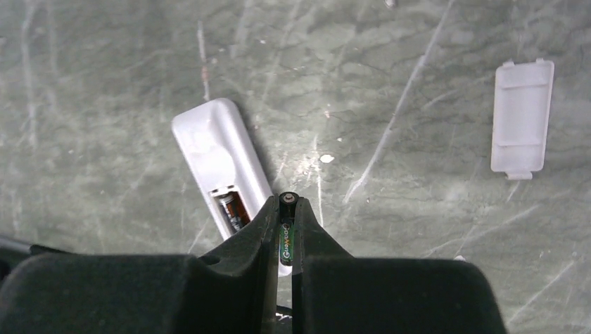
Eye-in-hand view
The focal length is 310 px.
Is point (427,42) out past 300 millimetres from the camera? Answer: No.
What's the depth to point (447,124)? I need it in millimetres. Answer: ~166 millimetres.
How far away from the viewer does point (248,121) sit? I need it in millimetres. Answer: ~205 millimetres.
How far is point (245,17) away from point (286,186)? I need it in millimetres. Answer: ~110 millimetres.
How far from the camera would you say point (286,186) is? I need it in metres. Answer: ~0.213 metres.
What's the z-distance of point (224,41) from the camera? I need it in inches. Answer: ~7.5 inches.
